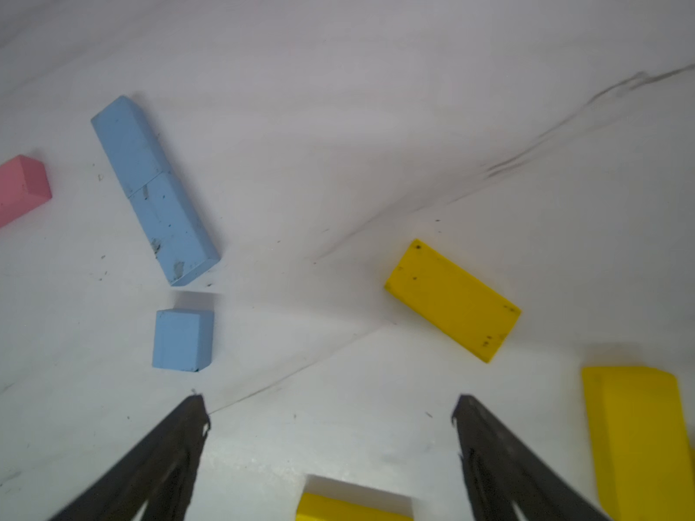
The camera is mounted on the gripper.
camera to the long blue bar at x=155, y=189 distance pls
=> It's roughly 16.9 centimetres from the lens.
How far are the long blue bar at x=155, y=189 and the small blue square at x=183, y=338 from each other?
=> About 8.6 centimetres.
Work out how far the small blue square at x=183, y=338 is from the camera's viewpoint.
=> Close to 16.1 centimetres.
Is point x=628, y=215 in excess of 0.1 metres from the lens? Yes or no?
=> yes
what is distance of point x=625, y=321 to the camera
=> About 16.0 centimetres.
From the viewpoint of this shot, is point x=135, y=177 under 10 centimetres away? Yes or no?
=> no
